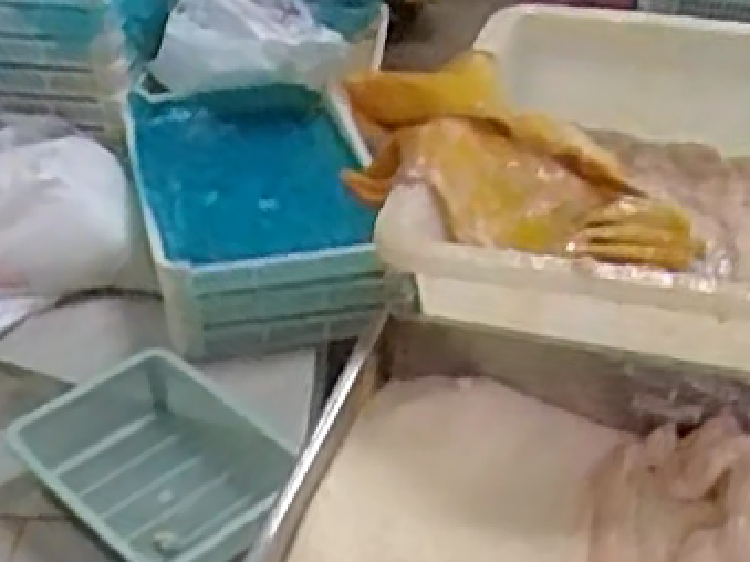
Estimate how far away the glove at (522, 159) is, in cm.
89.5
